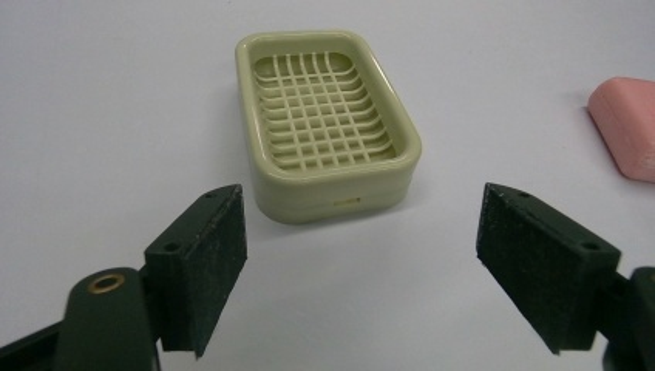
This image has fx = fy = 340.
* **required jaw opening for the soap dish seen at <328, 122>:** 8.5 cm
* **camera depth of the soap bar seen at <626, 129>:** 21.2 cm
